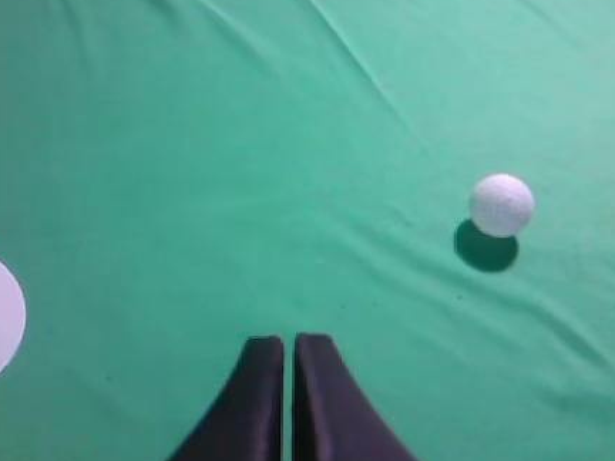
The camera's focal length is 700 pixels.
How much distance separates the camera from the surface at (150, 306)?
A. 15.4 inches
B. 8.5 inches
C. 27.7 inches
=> A. 15.4 inches
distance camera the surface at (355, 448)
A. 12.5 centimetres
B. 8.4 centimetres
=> B. 8.4 centimetres
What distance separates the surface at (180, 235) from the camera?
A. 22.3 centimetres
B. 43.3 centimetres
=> B. 43.3 centimetres
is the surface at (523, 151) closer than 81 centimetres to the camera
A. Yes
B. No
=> A. Yes
